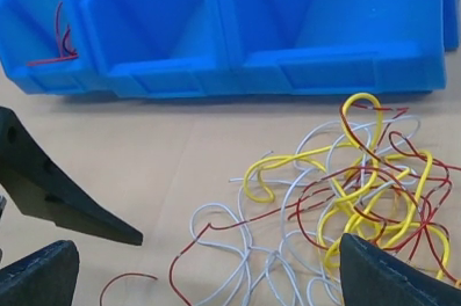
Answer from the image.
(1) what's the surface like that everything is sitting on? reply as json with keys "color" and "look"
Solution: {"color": "light tan", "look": "flat and plain, like a tabletop"}
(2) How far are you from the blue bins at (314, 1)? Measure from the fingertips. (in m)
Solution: 0.363
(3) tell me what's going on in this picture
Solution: a messy tangle of red, white and yellow wires or cables lies on a light tan surface, with a row of blue bins behind it. one bin at the left has some red wire in it. dark gripper parts show at the bottom edge, and a black pointed object pokes in from the left.
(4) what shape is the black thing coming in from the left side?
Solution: long and tapered, narrowing towards its tip
